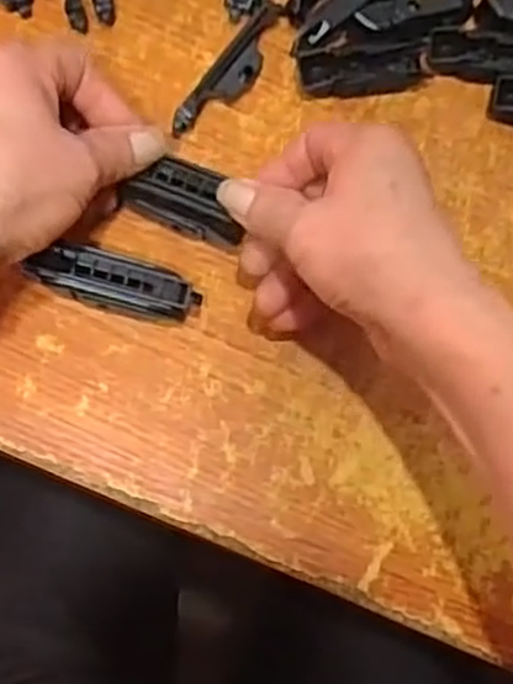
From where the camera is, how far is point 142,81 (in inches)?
16.97

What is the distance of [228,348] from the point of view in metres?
0.402

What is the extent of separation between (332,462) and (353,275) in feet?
0.357

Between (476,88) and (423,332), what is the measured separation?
203mm

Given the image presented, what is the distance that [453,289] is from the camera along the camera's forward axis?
0.309 metres

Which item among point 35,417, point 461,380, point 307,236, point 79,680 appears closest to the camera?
point 461,380

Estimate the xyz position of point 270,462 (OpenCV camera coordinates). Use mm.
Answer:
(7, 58, 390)

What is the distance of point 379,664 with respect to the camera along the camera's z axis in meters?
0.458

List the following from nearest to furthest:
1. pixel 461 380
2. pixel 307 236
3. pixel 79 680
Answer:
pixel 461 380 < pixel 307 236 < pixel 79 680

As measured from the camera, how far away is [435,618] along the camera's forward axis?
1.243ft

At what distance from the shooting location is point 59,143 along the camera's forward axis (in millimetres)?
331

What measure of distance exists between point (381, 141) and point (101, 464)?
18.5 cm

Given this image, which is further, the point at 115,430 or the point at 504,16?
the point at 504,16

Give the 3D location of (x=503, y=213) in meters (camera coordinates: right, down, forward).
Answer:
(0.125, -0.063, 0.444)

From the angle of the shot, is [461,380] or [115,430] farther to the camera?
[115,430]

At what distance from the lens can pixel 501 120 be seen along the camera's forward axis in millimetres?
455

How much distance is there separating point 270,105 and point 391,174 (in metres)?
0.126

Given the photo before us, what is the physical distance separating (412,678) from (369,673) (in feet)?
0.082

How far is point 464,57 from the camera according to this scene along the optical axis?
0.451m

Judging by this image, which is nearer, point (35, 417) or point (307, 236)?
point (307, 236)

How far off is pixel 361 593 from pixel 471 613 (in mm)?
53

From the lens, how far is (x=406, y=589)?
38.2 centimetres

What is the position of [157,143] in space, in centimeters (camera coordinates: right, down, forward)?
(-4.5, -8.8, 38.7)
